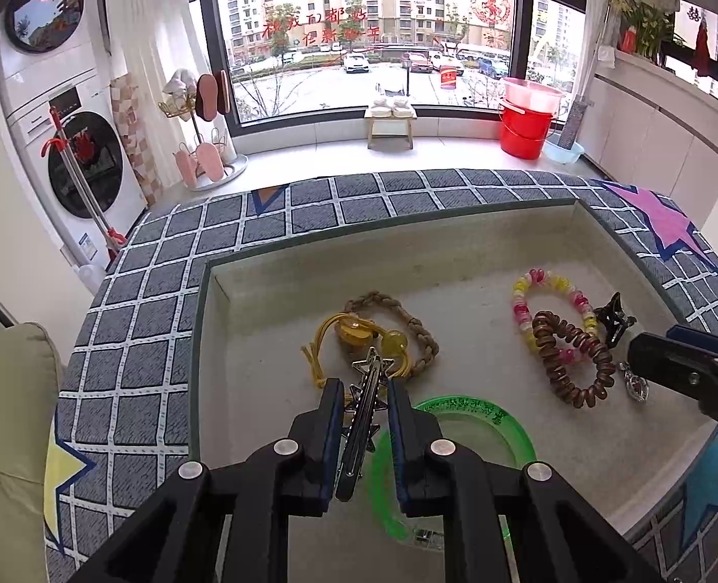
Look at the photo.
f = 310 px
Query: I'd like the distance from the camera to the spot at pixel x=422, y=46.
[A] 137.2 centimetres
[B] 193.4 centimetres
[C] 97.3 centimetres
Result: A
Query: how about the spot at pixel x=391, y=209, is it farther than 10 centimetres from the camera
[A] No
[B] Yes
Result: B
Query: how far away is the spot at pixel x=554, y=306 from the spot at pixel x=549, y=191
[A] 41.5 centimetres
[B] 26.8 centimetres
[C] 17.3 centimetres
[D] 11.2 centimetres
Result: C
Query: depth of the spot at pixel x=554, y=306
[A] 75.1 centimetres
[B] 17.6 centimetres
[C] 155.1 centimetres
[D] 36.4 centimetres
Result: B
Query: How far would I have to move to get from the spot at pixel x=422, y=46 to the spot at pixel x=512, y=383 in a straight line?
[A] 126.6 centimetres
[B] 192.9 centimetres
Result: B
